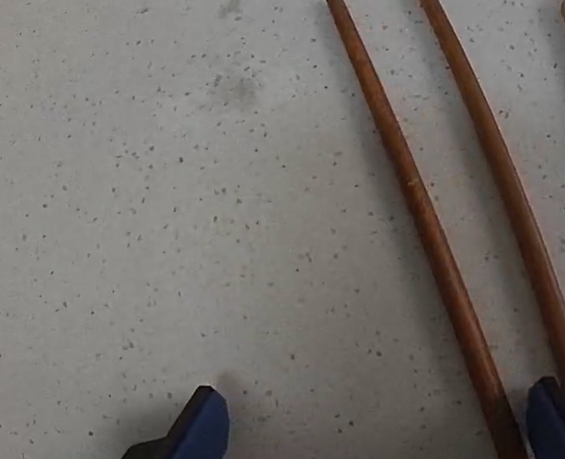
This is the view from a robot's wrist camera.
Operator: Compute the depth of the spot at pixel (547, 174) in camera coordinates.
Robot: 0.128 metres
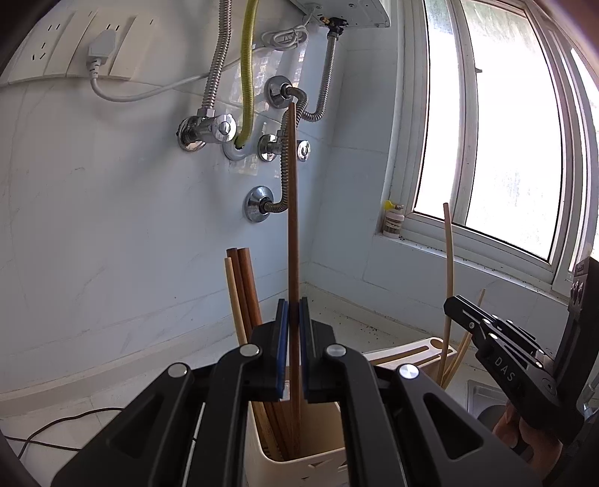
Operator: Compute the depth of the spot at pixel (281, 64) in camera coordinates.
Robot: 0.307 metres
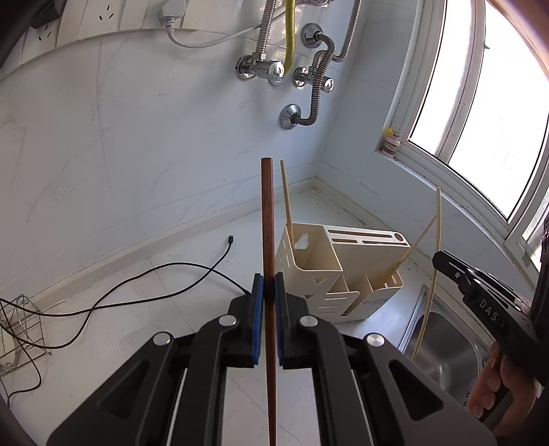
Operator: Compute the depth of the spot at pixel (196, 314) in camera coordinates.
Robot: 0.324 metres
